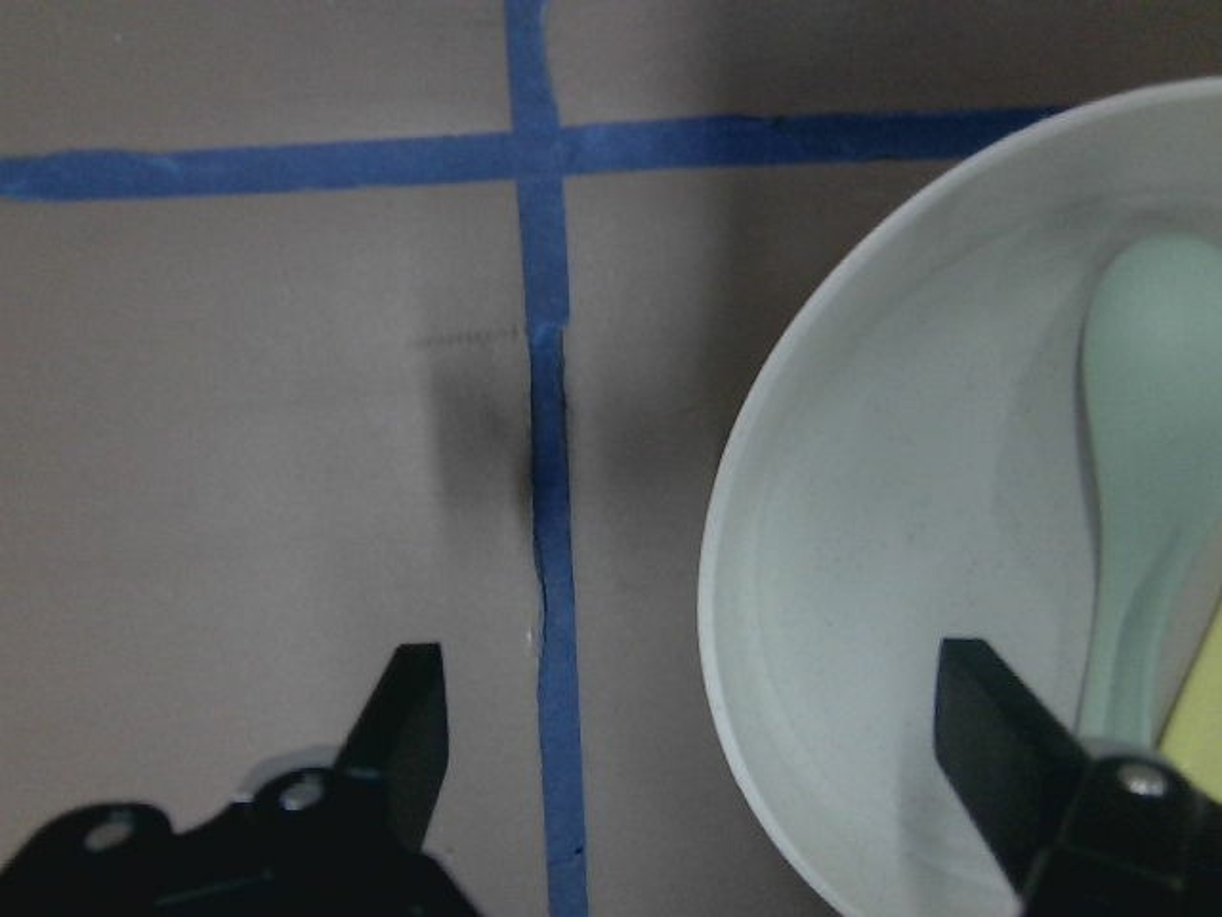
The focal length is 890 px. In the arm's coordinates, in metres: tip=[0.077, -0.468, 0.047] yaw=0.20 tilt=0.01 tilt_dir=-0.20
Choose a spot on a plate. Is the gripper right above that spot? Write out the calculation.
Plate: at (902, 505)
Going straight down, the gripper lands at: (677, 567)
Gap right in the picture ≈ 0.053 m
Gap up in the picture ≈ 0.015 m
Picture right, in the arm's axes = (cos(yaw), sin(yaw)) = (cos(0.20), sin(0.20)) = (0.980, 0.199)
Picture up, in the arm's axes = (-sin(yaw), cos(yaw)) = (-0.199, 0.980)
Move = gap right × picture right + gap up × picture up = 0.053 × (0.980, 0.199) + 0.015 × (-0.199, 0.980) = (0.049, 0.025) m
Target = tip + move = (0.077, -0.468) + (0.049, 0.025) = (0.126, -0.443) m
Length of the move = √(0.049² + 0.025²) = 0.055 m
Lined up (within 0.02 m)? 0.055 ≥ 0.02, so no
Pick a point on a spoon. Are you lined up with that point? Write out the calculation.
Spoon: at (1152, 339)
Going straight down, the gripper lands at: (677, 567)
Gap right in the picture ≈ 0.109 m
Gap up in the picture ≈ 0.052 m
Picture right, in the arm's axes = (cos(yaw), sin(yaw)) = (cos(0.20), sin(0.20)) = (0.980, 0.199)
Picture up, in the arm's axes = (-sin(yaw), cos(yaw)) = (-0.199, 0.980)
Move = gap right × picture right + gap up × picture up = 0.109 × (0.980, 0.199) + 0.052 × (-0.199, 0.980) = (0.096, 0.073) m
Target = tip + move = (0.077, -0.468) + (0.096, 0.073) = (0.173, -0.395) m
Length of the move = √(0.096² + 0.073²) = 0.121 m
Lined up (within 0.02 m)? 0.121 ≥ 0.02, so no
